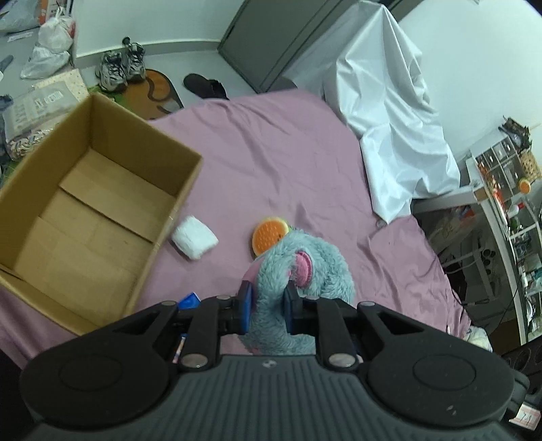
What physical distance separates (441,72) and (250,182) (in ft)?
3.081

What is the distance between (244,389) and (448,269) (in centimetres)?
111.4

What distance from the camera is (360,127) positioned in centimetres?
59.9

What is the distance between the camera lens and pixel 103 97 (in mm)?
192

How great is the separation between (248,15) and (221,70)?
0.382 m

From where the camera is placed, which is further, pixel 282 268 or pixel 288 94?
pixel 288 94

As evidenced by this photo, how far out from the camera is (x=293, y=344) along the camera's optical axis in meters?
0.134

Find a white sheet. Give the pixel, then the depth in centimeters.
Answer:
(400, 129), 65.6 centimeters

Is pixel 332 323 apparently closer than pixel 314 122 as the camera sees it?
Yes

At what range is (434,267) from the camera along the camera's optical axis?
0.537 metres

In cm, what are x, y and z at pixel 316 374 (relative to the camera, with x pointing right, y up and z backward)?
(1.2, -3.7, -5.4)

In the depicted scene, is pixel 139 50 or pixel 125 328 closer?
pixel 125 328

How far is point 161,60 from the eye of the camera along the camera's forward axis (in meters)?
1.015

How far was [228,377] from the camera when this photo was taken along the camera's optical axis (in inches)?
2.11

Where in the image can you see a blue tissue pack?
(189, 301)

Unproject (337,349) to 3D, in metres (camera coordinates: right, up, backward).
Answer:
(0.020, -0.035, -0.065)

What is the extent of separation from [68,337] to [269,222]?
27.5cm

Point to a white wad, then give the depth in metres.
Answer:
(195, 239), 0.267 metres

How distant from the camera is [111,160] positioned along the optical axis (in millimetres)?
260

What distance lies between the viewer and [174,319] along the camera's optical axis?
0.086m
